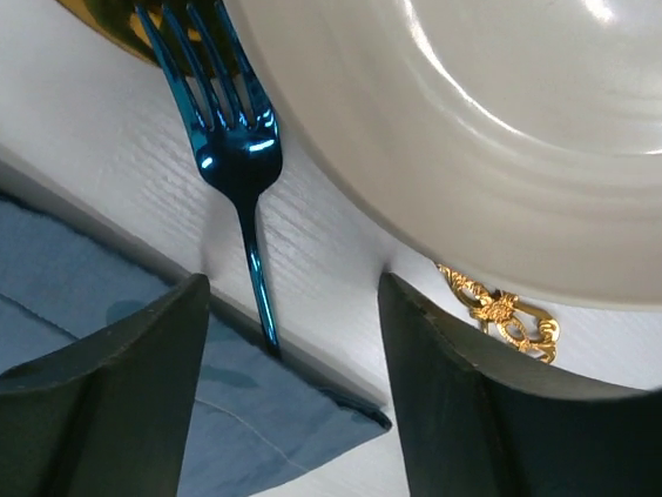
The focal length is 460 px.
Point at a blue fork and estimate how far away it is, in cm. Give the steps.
Pixel: (235, 139)
Opposite edges: (207, 181), (280, 153)
Size in the image = sqrt((280 - 207)^2 + (181 - 153)^2) = 78 px
True size: about 2.2 cm
Distance from the camera = focal length * true size / size in the image = 460 * 2.2 / 78 = 13.0 cm
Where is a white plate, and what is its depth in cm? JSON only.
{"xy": [480, 82], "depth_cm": 10.7}
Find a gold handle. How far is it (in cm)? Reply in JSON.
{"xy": [493, 308], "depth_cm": 15.2}
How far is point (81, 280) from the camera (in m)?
0.15
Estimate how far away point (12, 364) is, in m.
0.18
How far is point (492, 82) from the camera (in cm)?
10.6
